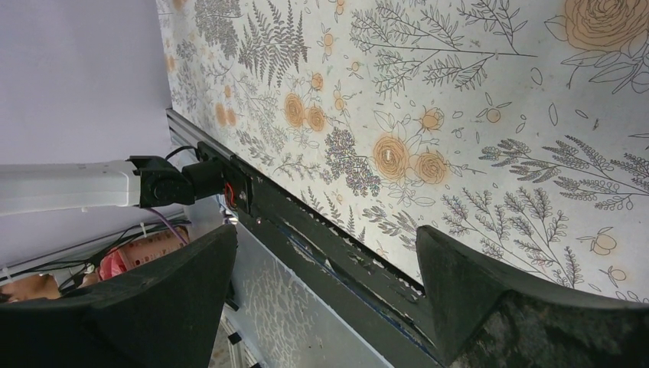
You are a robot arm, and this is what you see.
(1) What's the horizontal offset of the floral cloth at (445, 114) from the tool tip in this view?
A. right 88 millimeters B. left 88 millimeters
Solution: A
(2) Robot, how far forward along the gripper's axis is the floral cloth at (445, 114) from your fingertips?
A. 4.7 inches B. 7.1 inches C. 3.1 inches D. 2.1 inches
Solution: A
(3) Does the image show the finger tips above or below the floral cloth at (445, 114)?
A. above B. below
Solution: B
